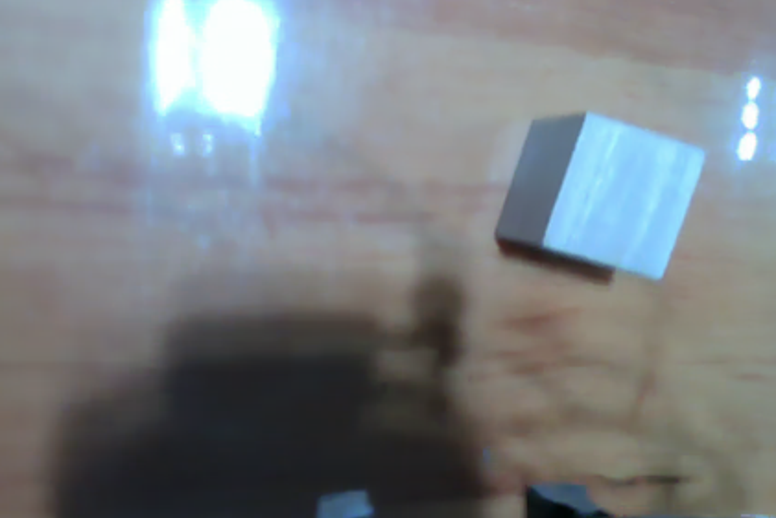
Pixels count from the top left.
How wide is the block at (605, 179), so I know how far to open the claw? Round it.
8 cm
